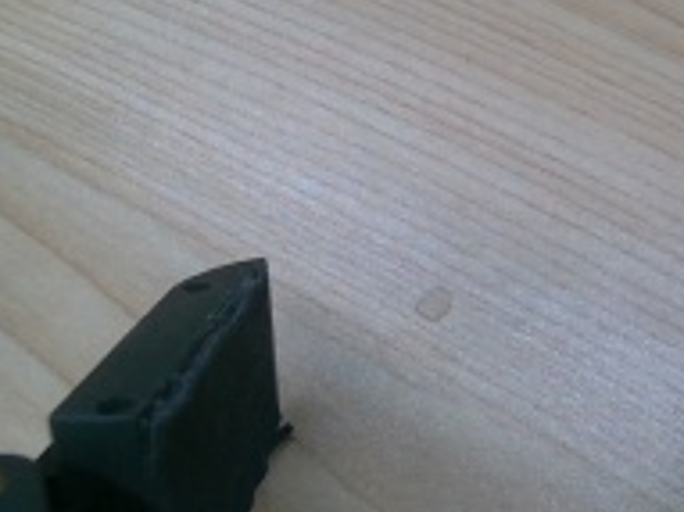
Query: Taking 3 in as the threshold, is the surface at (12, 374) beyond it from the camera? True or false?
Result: True.
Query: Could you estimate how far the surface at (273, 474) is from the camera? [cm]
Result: 10.3 cm.
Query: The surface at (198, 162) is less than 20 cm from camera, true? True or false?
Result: True.
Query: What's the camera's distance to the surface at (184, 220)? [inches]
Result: 4.9 in.
